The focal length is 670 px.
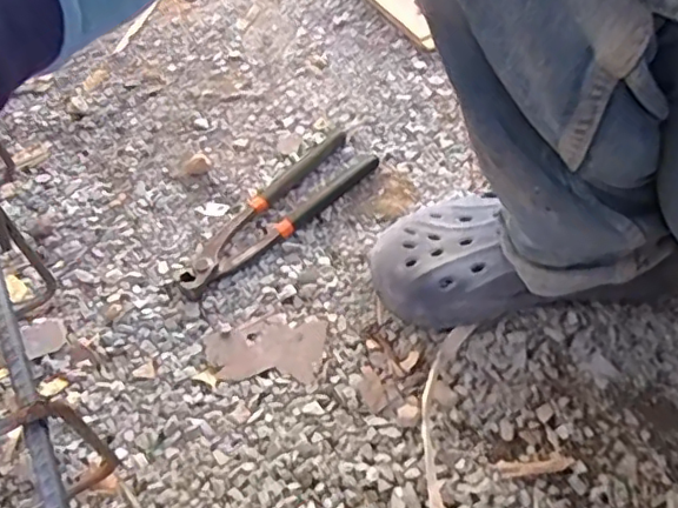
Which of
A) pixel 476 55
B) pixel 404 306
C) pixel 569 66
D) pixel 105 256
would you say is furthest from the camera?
pixel 105 256

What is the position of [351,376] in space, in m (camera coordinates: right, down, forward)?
(0.008, 0.095, 0.535)

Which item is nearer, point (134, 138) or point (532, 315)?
point (532, 315)

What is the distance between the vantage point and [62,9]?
9.17 inches

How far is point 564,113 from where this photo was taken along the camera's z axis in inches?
12.10

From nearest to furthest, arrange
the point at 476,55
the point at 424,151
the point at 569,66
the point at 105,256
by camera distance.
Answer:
the point at 569,66, the point at 476,55, the point at 105,256, the point at 424,151

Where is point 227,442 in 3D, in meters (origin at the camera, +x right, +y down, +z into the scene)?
(-0.084, 0.141, 0.507)

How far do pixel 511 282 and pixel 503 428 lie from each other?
0.351 feet

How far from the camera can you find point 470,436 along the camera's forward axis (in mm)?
515

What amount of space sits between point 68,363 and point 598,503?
40.5cm

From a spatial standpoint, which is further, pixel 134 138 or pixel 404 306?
pixel 134 138

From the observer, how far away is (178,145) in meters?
0.662

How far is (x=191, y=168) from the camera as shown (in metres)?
0.641

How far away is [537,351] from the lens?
0.543m

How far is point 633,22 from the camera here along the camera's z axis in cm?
24.3

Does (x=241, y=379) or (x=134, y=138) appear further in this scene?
(x=134, y=138)

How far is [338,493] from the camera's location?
0.492 meters

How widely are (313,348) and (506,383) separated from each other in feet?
0.493

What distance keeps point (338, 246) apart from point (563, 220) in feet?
0.747

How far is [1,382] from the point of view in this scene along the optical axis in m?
0.530

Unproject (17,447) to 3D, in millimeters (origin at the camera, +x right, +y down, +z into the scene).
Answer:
(-243, 146, 497)

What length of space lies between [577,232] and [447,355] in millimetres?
156

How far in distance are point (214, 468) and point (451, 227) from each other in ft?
0.852
